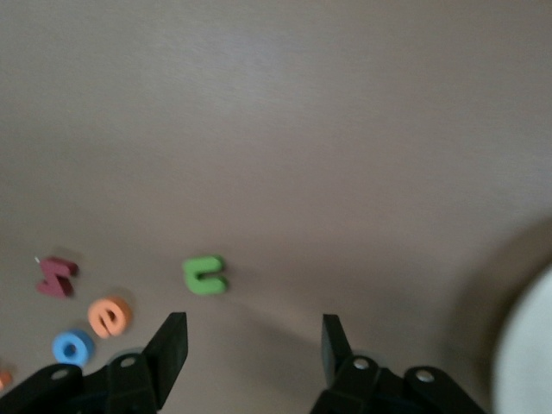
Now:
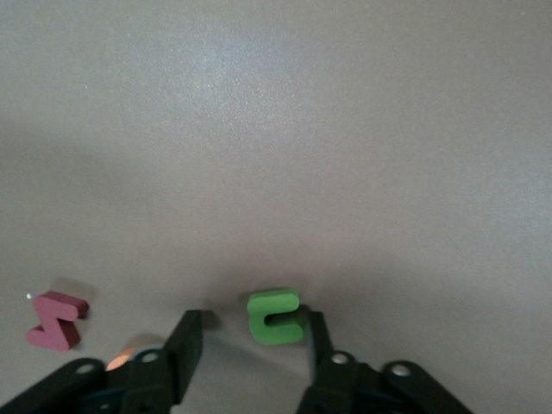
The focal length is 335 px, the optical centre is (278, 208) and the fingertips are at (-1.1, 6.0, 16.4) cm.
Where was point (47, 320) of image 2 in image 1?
[49, 276]
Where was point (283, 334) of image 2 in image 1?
[209, 287]
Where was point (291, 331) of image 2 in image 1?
[215, 285]
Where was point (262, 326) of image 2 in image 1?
[196, 281]
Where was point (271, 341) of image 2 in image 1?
[202, 291]
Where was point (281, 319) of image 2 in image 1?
[207, 277]
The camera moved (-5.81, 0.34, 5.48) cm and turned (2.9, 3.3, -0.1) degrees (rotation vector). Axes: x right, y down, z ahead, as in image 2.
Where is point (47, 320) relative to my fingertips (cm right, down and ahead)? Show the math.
Match in image 1: (49, 276)
Lens distortion: small
Corrected for the turn = (49, 276) rotated by (-2.9, -3.3, 0.1) degrees = (16, 297)
Parallax in x = 16 − 47 = -31 px
Pixels from centre = 16 − 278 = -262 px
Depth = (focal length × move right − pixels from centre × move ahead) / parallax = (335 × (-5.81) − (-262) × 5.48) / (-31) = (-1946.35 − (-1435.76)) / (-31) = -510.59 / (-31) = 16.5 cm
Right of the camera = (x − centre x) × depth / focal length = (47 − 278) × 16.5 / 335 = -11.4 cm
Down from the camera = (y − centre y) × depth / focal length = (320 − 208) × 16.5 / 335 = 5.5 cm
Offset = (right, down, depth) − fingertips = (-11.4, 5.5, 16.5) − (-1.1, 6.0, 16.4) = (-10.3, -0.5, 0.1) cm
Between the fingers? no
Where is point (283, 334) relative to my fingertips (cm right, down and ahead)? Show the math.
Match in image 1: (209, 287)
Lens distortion: small
Corrected for the turn = (209, 287) rotated by (-2.9, -3.3, 0.1) degrees = (187, 306)
Parallax in x = 187 − 283 = -96 px
Pixels from centre = 187 − 278 = -91 px
Depth = (focal length × move right − pixels from centre × move ahead) / parallax = (335 × (-5.81) − (-91) × 5.48) / (-96) = (-1946.35 − (-498.68)) / (-96) = -1447.67 / (-96) = 15.1 cm
Right of the camera = (x − centre x) × depth / focal length = (283 − 278) × 15.1 / 335 = 0.2 cm
Down from the camera = (y − centre y) × depth / focal length = (334 − 208) × 15.1 / 335 = 5.7 cm
Offset = (right, down, depth) − fingertips = (0.2, 5.7, 15.1) − (-1.1, 6.0, 16.4) = (1.3, -0.3, -1.3) cm
Between the fingers? yes
